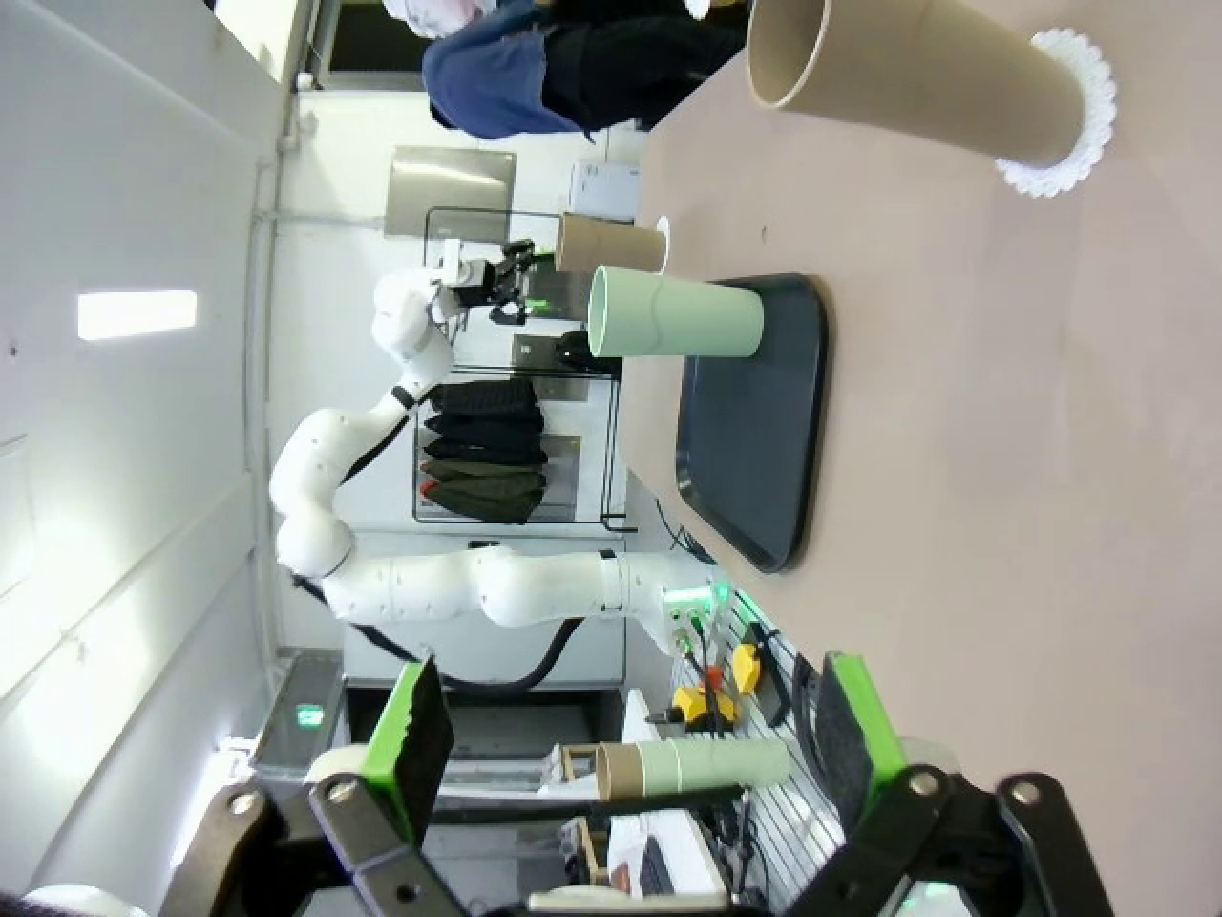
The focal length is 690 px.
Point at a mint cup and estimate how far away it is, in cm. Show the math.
Position in the image: (642, 314)
Edge pixels: (675, 277), (675, 354)
Apparent size = 354 − 277 = 77 px
Real size ≈ 7.1 cm
Distance from the camera = focal length × real size / apparent size = 690 × 7.1 / 77 = 63.6 cm
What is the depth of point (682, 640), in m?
1.103
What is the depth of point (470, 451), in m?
4.284
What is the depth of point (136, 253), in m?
2.122
